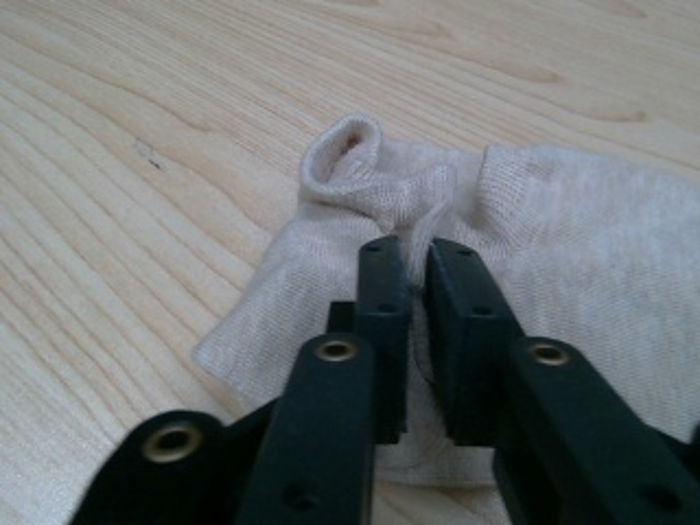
The camera depth at the beige sock located at <615, 272> is 9.3 centimeters.
In this image, the depth of the spot at pixel <7, 184> is roughly 16.0 centimeters.
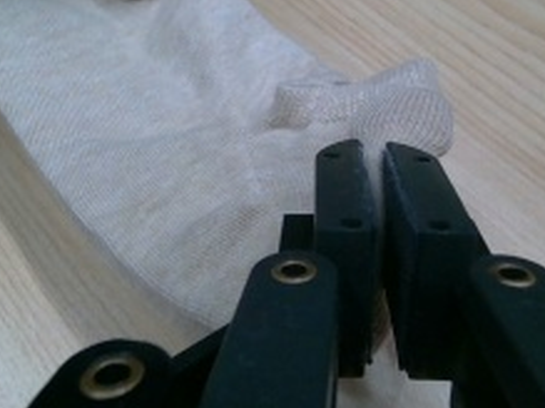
The camera depth at the ribbed cuff located at <367, 100> is 12.0 centimeters.
In this image, the depth of the spot at pixel <80, 237> is roughly 16.5 centimeters.
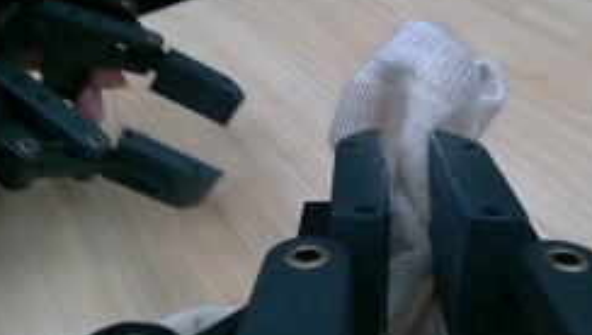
The camera depth at the beige sock located at <416, 95> is 10.6 centimeters.
In this image, the depth of the spot at pixel <40, 44> is roughly 22.8 centimeters.
